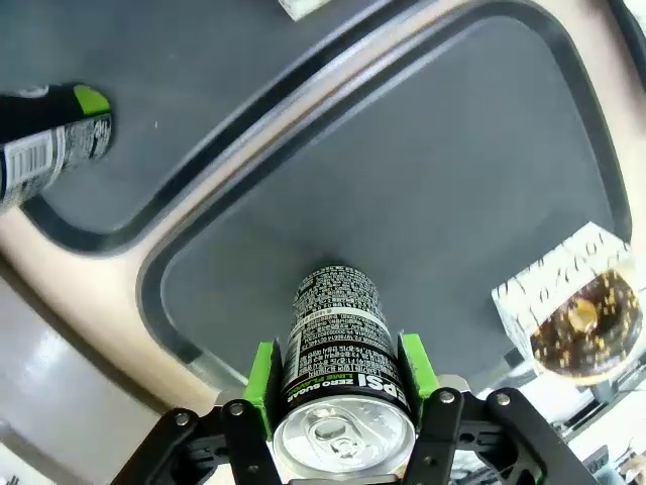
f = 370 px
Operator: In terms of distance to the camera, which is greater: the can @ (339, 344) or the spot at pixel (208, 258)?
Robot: spot at pixel (208, 258)
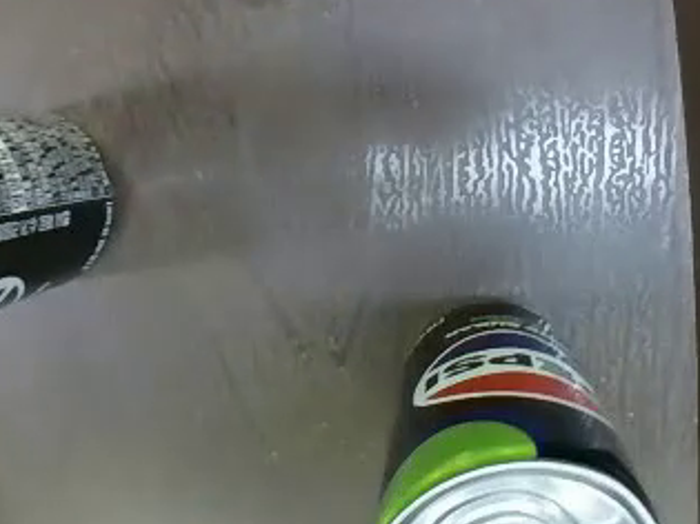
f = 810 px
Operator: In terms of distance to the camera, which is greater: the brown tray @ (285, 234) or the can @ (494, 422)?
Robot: brown tray
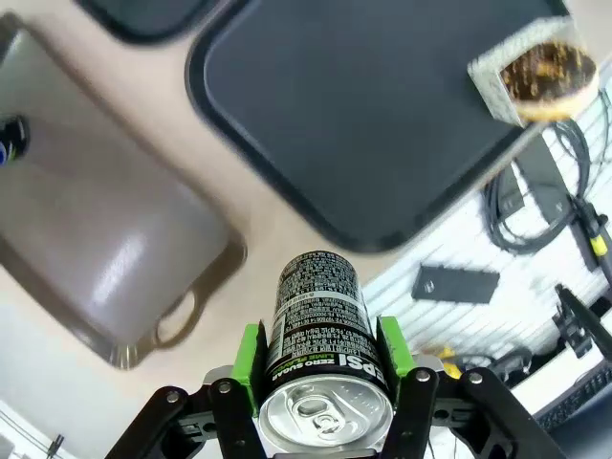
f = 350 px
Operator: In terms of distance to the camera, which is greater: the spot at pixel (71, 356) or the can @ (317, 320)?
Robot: spot at pixel (71, 356)
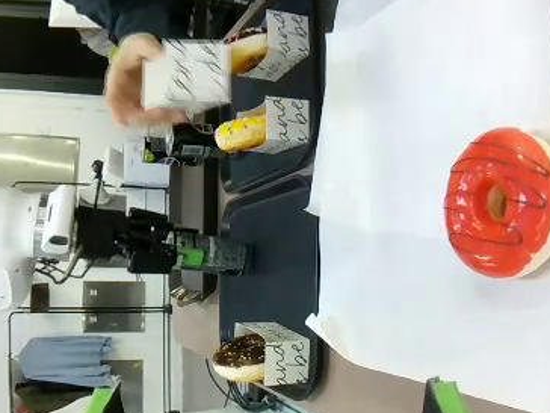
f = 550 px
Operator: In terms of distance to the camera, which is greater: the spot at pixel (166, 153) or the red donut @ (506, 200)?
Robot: spot at pixel (166, 153)
